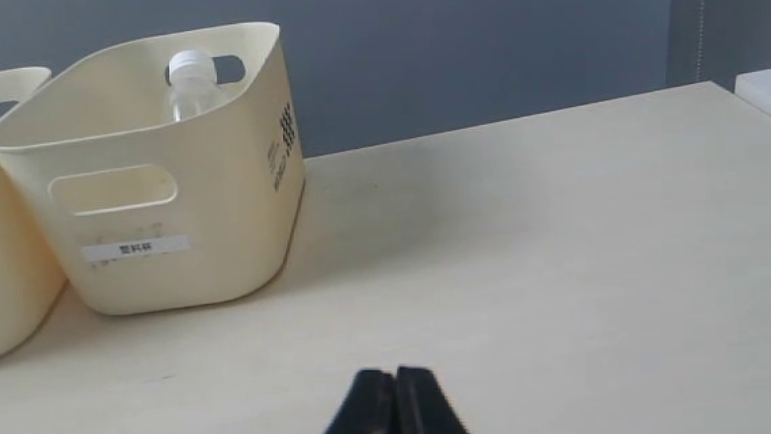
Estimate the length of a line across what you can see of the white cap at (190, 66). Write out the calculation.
Real span ≈ 4.1 cm
Opposite edges: (168, 66), (214, 66)
Span in the image = 214 - 168 = 46 px
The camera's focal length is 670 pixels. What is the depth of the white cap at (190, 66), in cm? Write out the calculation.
Distance = focal length * real span / span in the image = 670 * 4.1 / 46 = 59.7 cm
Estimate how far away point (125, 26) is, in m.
0.899
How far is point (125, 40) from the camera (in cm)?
90.8
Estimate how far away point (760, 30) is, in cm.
88.6
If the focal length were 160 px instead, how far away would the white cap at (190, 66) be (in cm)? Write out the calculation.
Distance = focal length * real span / span in the image = 160 * 4.1 / 46 = 14.3 cm
